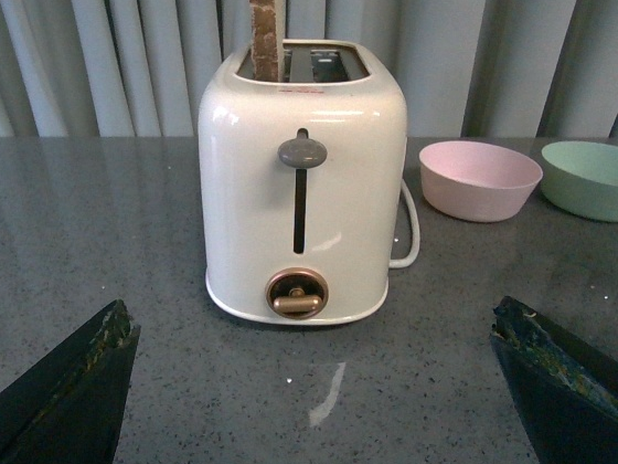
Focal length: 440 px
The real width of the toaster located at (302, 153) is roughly 11.4 cm.
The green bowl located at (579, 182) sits 41.7 cm from the camera.
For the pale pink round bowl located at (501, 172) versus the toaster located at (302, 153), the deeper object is the pale pink round bowl.
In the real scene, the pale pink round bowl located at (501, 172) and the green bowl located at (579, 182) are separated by 7.3 cm, point to point.
